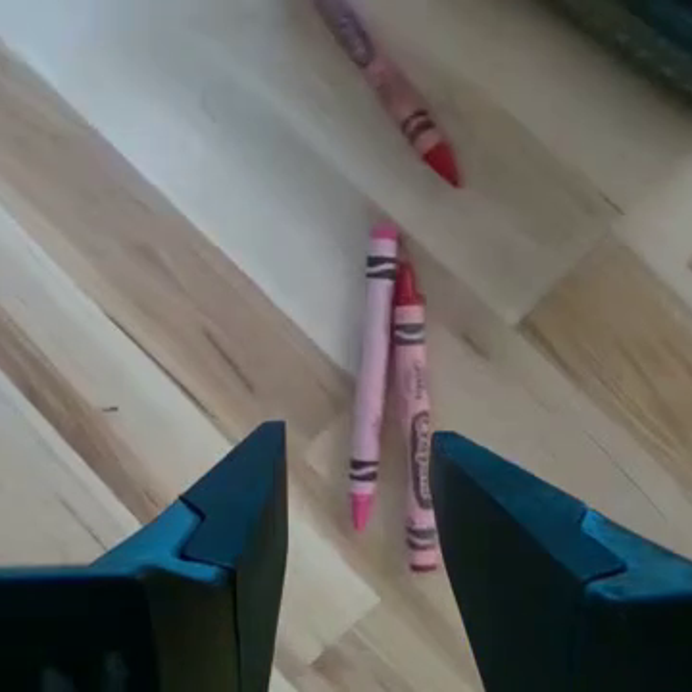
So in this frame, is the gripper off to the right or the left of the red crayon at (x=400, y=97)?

left

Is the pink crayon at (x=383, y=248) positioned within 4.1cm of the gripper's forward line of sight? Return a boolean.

true

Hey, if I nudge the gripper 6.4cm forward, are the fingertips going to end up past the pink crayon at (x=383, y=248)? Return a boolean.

false

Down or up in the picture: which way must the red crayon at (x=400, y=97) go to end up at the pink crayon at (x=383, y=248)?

down

